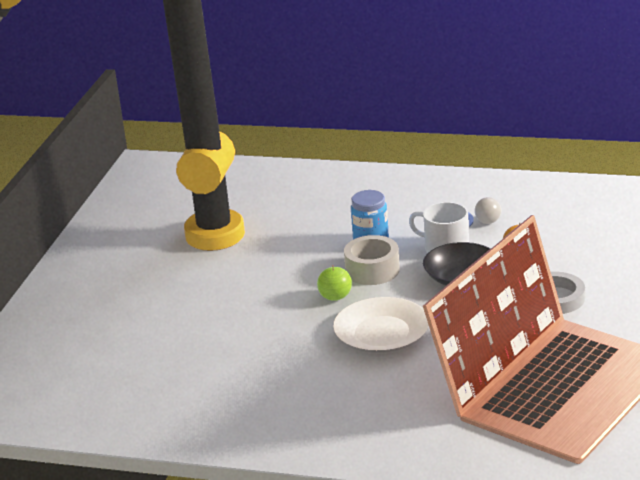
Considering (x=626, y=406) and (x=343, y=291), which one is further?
(x=343, y=291)

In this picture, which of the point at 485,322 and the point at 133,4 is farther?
the point at 133,4

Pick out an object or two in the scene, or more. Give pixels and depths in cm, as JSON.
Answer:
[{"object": "ball", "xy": [487, 210], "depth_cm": 317.3}]

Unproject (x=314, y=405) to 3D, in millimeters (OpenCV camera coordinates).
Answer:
(-9, 279, 2731)

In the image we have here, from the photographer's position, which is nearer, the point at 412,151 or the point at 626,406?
the point at 626,406

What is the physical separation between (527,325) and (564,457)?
1.023 feet

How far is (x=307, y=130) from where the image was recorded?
5.617 metres

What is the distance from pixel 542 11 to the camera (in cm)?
519.9

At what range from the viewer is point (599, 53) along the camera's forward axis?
205.69 inches

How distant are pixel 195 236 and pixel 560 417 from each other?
2.946 feet

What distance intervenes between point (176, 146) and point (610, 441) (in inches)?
126.70

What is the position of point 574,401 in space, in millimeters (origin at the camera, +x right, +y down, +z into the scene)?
(418, 265, 2664)

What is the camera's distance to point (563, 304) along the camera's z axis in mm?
2900

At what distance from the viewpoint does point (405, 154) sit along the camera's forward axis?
5.405 m

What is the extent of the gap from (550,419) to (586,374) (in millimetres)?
140

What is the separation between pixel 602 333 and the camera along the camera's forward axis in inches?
111.28

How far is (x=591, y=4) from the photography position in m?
5.146

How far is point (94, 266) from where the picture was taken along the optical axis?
125.37 inches
